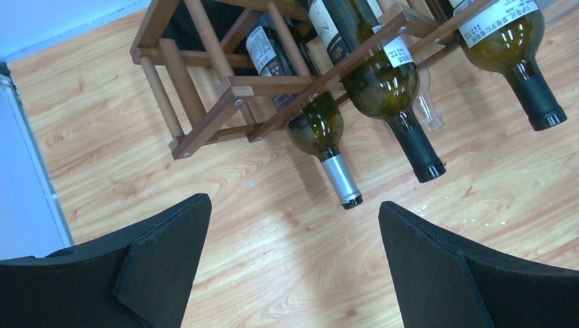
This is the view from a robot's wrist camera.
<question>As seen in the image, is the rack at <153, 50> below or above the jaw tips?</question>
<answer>above</answer>
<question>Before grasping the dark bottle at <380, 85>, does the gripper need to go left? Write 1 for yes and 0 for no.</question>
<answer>0</answer>
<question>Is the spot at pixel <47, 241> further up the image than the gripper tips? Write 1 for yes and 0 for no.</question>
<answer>0</answer>
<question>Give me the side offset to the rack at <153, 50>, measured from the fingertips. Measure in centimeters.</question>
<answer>left by 15.4 cm</answer>
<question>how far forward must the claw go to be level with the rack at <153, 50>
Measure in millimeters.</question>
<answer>211 mm</answer>
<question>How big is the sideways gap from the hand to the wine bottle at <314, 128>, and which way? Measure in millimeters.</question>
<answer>right by 21 mm</answer>
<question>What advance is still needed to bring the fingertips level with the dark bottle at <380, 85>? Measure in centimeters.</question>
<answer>17.1 cm</answer>
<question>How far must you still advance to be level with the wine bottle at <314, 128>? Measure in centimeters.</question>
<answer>19.0 cm</answer>
